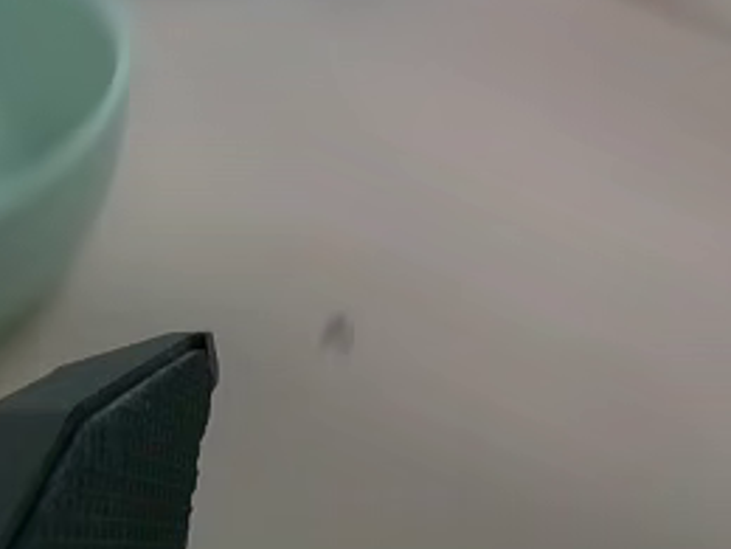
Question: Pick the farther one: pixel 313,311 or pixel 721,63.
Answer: pixel 721,63

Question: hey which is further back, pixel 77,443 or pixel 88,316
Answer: pixel 88,316

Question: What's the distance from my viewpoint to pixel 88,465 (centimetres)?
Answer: 7.6

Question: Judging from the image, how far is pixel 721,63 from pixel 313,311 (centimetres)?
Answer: 17.1

